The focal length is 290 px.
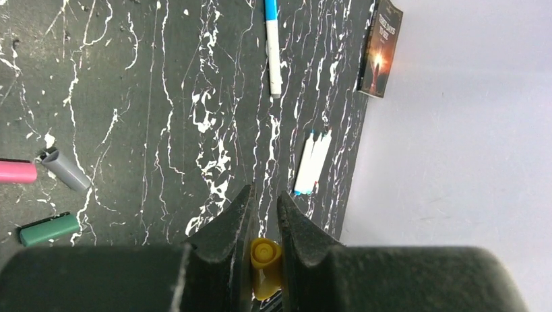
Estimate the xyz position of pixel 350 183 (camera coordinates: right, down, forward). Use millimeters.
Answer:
(189, 71, 749)

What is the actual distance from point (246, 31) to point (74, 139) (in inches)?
7.89

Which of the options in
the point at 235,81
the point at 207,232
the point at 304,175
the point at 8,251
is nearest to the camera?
the point at 207,232

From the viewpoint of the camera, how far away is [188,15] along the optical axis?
0.816 feet

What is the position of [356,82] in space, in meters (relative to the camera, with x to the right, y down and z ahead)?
(0.172, -0.157, 0.625)

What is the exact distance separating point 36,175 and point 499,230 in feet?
2.644

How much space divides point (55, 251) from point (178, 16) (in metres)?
0.250

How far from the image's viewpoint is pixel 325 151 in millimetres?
547

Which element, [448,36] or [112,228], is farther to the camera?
[448,36]

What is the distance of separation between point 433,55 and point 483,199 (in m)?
0.348

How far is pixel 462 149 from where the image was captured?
668mm

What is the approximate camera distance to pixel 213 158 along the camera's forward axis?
315mm

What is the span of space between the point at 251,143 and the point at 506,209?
1.998 ft

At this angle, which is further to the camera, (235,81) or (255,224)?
(255,224)

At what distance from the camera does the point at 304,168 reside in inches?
19.59

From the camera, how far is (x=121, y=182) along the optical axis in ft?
0.759

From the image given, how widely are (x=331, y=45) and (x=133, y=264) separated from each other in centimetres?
50.9

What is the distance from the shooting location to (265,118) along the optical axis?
0.378m

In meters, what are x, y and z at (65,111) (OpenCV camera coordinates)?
(-0.139, -0.029, 0.187)

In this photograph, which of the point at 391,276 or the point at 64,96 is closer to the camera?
the point at 391,276

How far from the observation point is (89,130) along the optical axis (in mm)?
203

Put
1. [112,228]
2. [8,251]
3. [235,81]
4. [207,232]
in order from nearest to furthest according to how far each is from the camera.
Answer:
[207,232] → [8,251] → [112,228] → [235,81]

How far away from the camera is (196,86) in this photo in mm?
273
